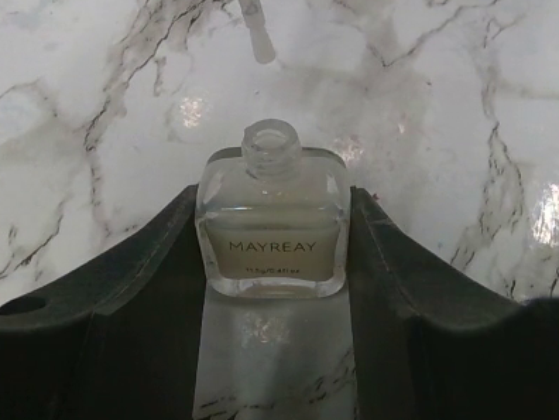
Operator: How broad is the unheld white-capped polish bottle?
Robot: The unheld white-capped polish bottle measures 34 millimeters across.
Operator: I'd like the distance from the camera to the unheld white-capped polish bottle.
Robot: The unheld white-capped polish bottle appears at a camera distance of 123 millimeters.
